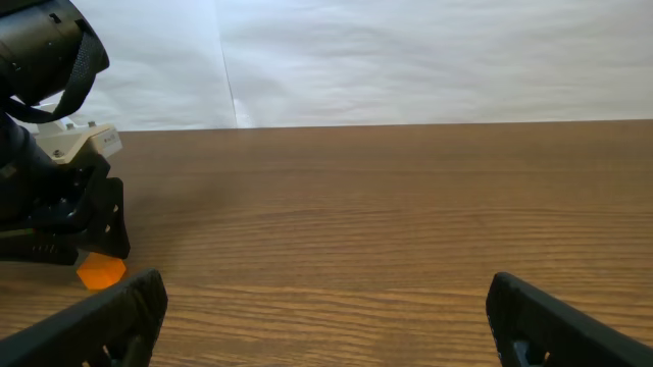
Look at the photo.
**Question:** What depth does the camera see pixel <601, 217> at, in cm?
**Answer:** 37.5

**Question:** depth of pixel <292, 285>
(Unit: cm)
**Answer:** 31.8

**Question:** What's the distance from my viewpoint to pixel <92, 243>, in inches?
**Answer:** 10.6

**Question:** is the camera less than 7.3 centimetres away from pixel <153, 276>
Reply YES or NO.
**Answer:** NO

